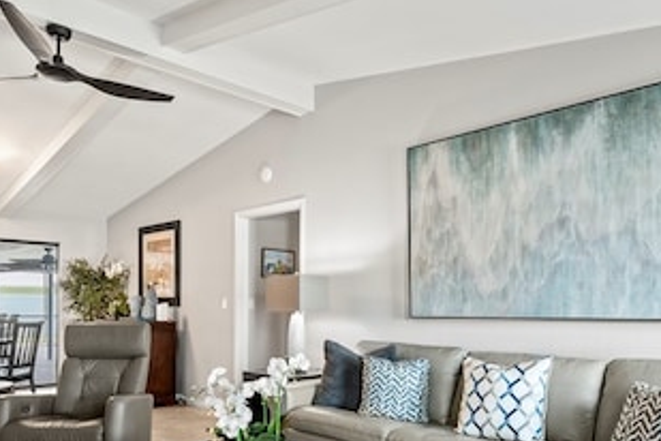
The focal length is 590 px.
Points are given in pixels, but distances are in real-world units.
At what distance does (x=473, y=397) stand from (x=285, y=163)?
296 centimetres

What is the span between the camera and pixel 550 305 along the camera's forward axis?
11.9ft

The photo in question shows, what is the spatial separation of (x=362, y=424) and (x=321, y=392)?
21.7 inches

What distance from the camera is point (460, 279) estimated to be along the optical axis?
4.05 metres

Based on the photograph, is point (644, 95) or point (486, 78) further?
point (486, 78)

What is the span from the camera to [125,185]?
6.95 m

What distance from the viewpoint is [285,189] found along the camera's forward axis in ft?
17.7

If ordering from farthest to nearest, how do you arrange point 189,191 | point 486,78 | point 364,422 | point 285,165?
1. point 189,191
2. point 285,165
3. point 486,78
4. point 364,422

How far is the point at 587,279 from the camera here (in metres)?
3.50

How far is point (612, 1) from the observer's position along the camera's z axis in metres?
3.21

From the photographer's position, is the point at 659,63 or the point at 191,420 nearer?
the point at 659,63

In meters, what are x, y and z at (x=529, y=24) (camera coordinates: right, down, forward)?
(1.10, -1.06, 3.57)

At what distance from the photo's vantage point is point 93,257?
8.12m

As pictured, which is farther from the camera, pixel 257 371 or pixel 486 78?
pixel 257 371

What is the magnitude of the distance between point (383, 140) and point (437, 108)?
49 centimetres

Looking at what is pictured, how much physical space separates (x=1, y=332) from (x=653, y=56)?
6240mm

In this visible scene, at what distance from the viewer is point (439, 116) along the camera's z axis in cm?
435

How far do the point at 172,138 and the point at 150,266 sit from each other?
6.48ft

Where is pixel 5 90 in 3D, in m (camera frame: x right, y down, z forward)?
(-2.47, -0.95, 4.53)

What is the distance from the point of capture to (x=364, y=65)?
4542 mm

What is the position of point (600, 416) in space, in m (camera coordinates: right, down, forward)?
(1.36, 1.00, 2.96)

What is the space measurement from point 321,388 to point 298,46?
2317 millimetres

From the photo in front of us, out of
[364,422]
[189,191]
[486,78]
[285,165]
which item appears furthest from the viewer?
[189,191]
